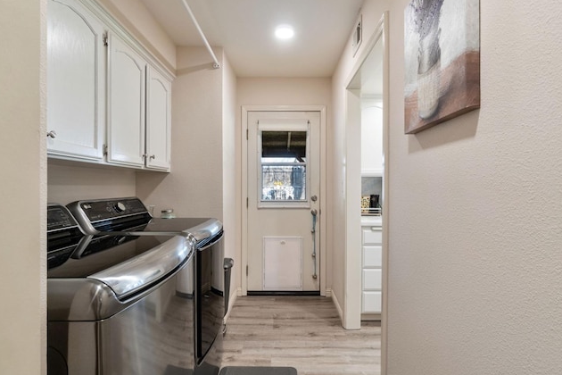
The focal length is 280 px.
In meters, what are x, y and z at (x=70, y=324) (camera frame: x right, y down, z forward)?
(-0.56, 0.37, 0.74)

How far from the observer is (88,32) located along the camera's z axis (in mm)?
1378

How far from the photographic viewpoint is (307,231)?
326 centimetres

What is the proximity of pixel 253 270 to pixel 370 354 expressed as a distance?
1.55 m

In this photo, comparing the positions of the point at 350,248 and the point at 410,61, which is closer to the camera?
the point at 410,61

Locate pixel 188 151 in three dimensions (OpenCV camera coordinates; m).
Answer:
(-0.81, -0.31, 2.43)

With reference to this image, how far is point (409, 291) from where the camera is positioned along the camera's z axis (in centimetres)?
118

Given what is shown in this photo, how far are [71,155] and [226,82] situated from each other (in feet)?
5.41

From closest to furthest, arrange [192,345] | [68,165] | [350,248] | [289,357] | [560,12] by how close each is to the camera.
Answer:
1. [560,12]
2. [192,345]
3. [68,165]
4. [289,357]
5. [350,248]

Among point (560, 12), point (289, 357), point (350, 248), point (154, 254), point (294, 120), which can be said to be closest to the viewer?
point (560, 12)

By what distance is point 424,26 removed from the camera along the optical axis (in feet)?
3.23

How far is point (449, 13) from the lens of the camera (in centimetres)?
84

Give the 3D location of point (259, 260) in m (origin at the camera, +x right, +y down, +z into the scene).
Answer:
(-0.26, 0.86, 3.27)

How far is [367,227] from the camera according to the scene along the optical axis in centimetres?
257

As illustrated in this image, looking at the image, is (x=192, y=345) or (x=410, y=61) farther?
(x=192, y=345)

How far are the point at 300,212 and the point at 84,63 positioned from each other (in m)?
2.42

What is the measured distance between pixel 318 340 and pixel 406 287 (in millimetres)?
1402

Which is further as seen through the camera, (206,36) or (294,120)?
(294,120)

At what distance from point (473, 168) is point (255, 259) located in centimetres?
279

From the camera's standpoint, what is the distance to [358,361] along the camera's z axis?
2.05 m

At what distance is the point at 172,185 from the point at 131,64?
39.7 inches

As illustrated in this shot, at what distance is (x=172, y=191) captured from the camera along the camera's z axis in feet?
7.96

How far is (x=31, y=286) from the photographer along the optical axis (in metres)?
0.56
